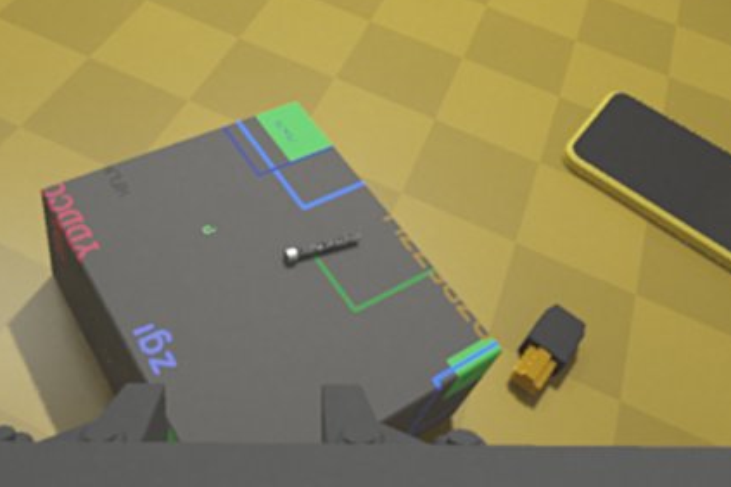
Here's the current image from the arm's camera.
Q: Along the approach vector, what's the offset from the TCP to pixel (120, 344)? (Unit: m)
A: 0.100
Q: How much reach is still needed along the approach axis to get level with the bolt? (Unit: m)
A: 0.130
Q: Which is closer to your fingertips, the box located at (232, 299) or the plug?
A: box
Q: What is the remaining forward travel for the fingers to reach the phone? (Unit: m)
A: 0.251
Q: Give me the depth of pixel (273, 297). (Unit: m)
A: 0.255
